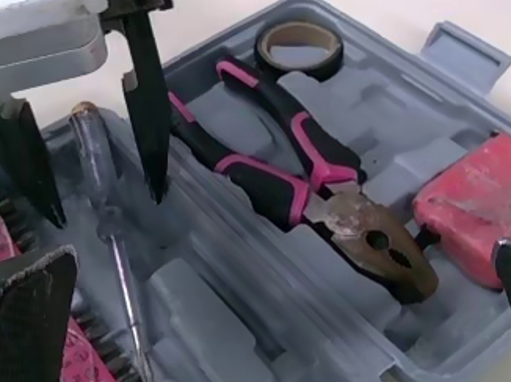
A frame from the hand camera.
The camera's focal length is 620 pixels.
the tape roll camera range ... 318 mm
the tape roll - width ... 43 mm
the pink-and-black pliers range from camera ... 247 mm
